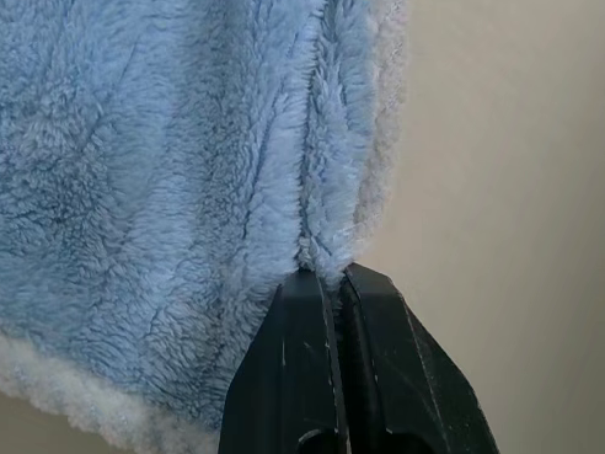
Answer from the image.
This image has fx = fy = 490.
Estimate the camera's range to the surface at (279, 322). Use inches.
2.8 inches

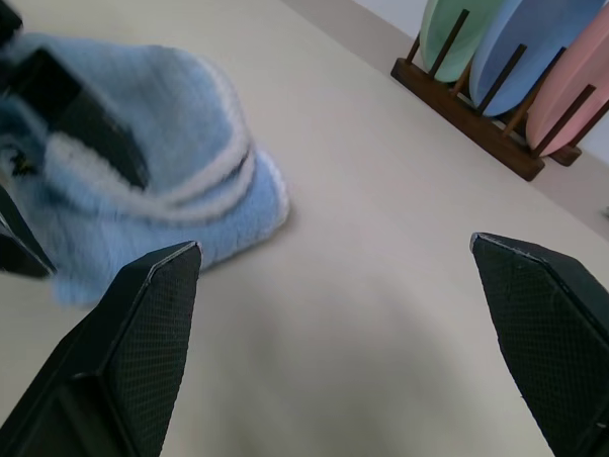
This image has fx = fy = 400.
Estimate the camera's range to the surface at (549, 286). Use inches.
2.8 inches

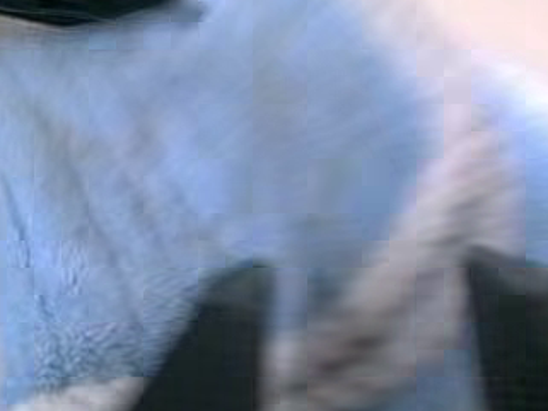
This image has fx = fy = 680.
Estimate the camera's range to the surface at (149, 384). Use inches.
2.8 inches

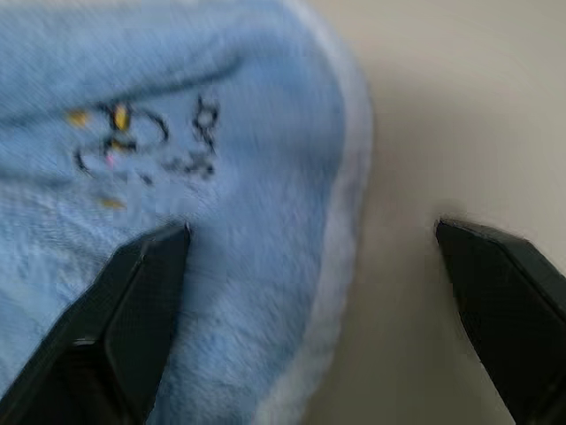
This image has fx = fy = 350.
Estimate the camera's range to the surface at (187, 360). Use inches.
3.2 inches

